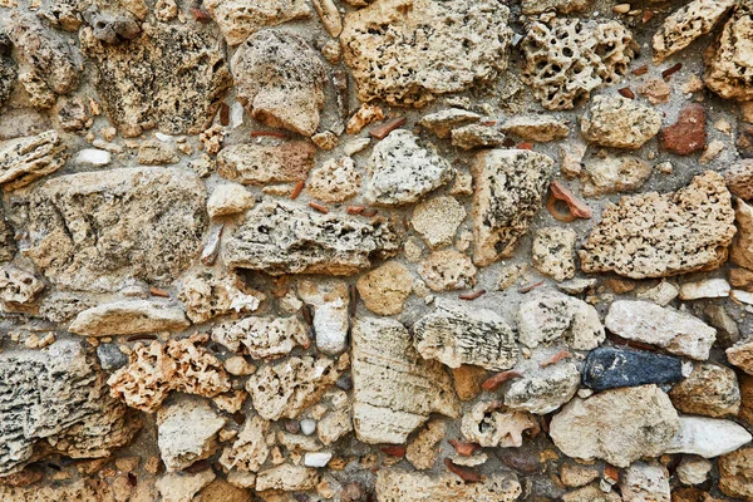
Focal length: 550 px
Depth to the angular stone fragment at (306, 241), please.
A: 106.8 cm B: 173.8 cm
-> A
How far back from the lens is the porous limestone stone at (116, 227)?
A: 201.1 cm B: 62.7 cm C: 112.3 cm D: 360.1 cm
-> C
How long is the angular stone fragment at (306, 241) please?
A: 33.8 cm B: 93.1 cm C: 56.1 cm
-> A
